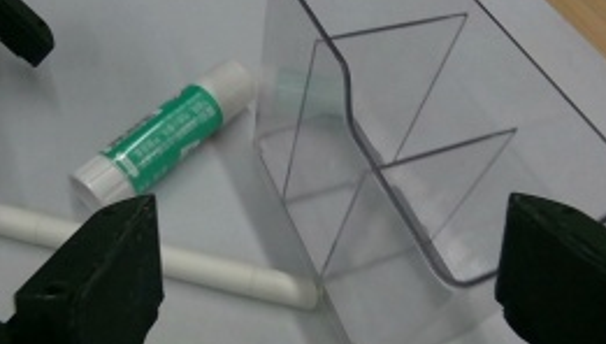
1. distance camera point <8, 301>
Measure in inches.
7.5 in
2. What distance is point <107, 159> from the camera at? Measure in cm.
20.7 cm
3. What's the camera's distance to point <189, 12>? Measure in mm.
309 mm
